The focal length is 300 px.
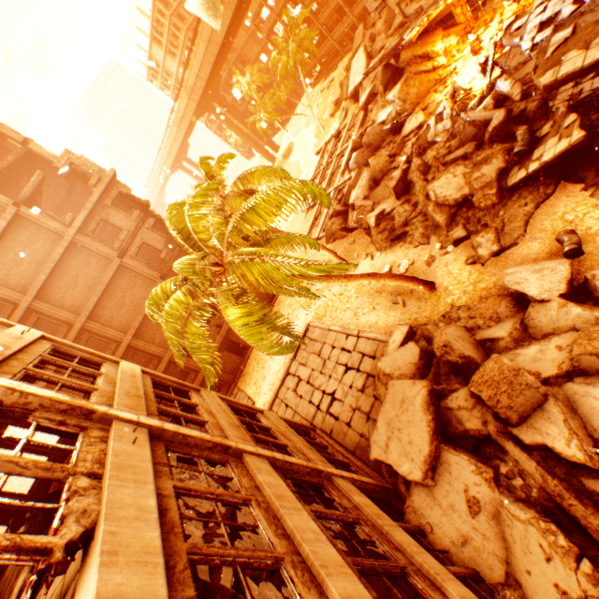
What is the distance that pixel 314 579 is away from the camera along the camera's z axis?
4.26 m

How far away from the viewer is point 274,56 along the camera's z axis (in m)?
39.0

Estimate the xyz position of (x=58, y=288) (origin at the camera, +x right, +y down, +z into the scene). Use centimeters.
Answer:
(-1612, -72, 2003)

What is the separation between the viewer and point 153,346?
22859 mm

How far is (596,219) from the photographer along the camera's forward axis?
9578mm

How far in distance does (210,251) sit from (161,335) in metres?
15.4

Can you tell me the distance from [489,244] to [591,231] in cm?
287

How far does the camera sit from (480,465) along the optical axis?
297 inches

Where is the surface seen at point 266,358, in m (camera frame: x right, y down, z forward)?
(-2.66, 4.76, 23.98)

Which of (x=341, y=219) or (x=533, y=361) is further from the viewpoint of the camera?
(x=341, y=219)

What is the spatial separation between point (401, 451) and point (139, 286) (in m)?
20.8

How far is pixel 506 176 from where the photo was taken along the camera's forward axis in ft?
41.0

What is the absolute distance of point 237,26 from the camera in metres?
45.2

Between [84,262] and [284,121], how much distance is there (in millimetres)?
62100

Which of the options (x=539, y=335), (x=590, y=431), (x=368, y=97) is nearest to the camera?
(x=590, y=431)

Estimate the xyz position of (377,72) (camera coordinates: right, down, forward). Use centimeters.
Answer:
(694, -2014, 2658)

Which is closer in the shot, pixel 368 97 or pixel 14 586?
pixel 14 586

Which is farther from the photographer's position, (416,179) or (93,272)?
(93,272)

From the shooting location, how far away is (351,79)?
30953mm

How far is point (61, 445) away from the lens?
187 inches

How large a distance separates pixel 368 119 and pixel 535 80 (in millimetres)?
22050

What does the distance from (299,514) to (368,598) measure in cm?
173

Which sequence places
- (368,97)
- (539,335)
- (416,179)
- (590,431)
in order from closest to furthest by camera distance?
(590,431)
(539,335)
(416,179)
(368,97)
